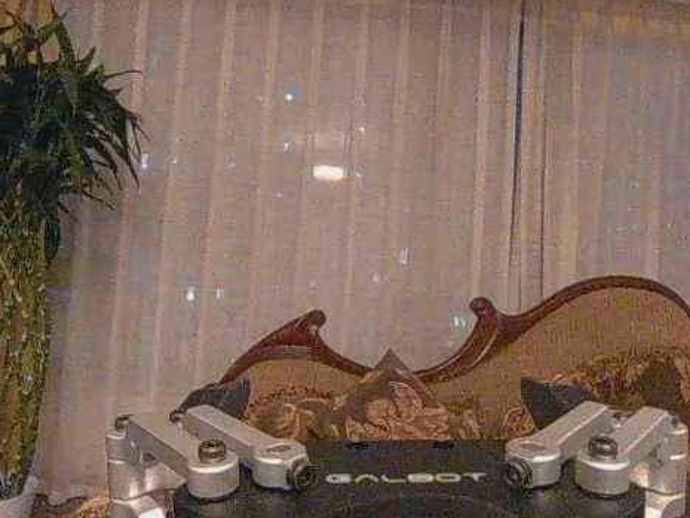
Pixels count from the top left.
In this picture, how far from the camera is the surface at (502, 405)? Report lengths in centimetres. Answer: approx. 181.9 cm
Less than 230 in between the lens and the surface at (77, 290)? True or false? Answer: true
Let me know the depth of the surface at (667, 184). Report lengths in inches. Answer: approx. 106.6 in
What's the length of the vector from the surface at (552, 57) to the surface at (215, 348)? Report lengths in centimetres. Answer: approx. 202.9 cm
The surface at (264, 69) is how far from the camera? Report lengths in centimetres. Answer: approx. 256.9 cm
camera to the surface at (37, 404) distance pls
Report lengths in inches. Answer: approx. 73.9 in
